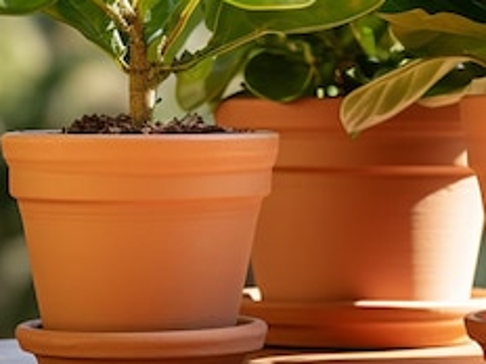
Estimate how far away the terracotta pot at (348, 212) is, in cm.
197.8
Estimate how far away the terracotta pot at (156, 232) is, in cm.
178.2
